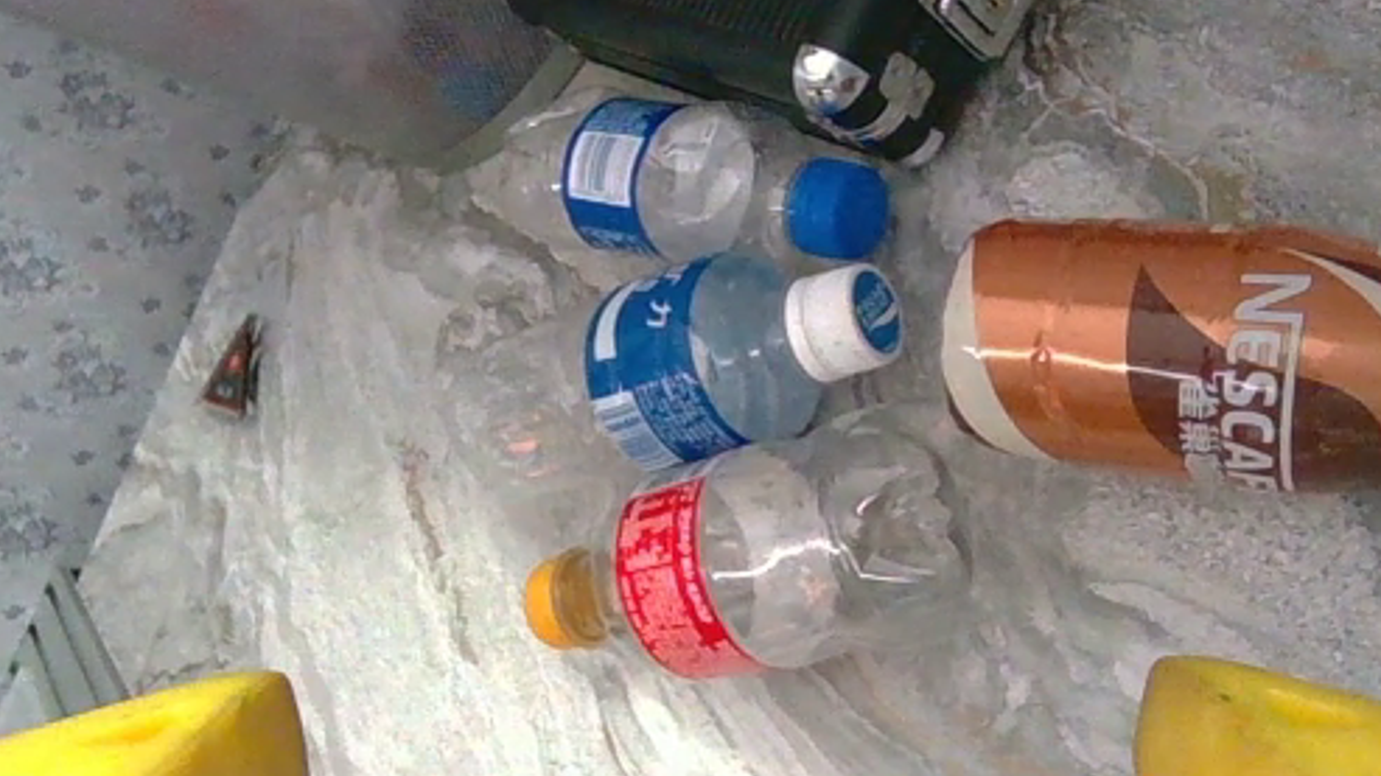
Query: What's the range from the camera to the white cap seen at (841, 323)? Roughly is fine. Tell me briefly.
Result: I'd estimate 300 millimetres.
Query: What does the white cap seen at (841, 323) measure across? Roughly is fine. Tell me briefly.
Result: Around 34 millimetres across.
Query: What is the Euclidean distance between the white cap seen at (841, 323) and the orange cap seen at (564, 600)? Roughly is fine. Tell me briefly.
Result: Roughly 127 millimetres.
